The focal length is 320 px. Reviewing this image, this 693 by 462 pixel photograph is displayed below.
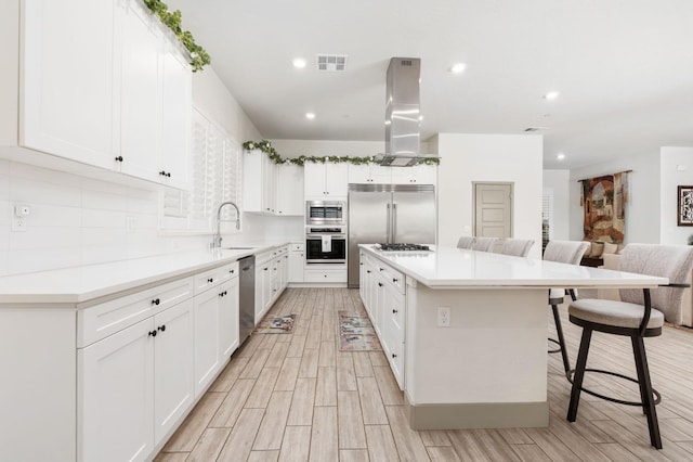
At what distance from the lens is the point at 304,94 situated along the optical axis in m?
4.42

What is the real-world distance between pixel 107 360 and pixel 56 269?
0.80 metres

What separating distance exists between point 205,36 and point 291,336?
3059 mm

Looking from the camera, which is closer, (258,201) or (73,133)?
(73,133)

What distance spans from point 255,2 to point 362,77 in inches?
62.6

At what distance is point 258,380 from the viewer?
244 centimetres

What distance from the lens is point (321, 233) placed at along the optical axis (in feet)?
19.8

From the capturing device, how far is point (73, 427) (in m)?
1.07

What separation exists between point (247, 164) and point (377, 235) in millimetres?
2589

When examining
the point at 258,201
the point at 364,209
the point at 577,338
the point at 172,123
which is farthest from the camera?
the point at 364,209

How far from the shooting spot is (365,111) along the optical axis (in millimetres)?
5027

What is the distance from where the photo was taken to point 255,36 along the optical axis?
10.1 ft

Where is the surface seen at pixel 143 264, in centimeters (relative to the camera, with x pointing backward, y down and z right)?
(-201, 21, -126)

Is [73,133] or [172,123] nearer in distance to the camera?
[73,133]

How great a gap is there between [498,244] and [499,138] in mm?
3352

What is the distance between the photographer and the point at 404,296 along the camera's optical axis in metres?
2.05

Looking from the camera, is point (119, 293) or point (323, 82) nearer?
point (119, 293)

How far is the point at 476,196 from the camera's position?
630cm

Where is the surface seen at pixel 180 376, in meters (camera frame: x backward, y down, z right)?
(-1.75, 0.79, -0.90)

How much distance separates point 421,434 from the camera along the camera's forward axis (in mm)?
1807

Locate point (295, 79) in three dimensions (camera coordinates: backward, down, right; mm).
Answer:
(-3969, -1853, -631)

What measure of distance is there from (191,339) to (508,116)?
550 cm

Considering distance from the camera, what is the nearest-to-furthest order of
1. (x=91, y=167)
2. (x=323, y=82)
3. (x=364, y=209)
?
(x=91, y=167) → (x=323, y=82) → (x=364, y=209)
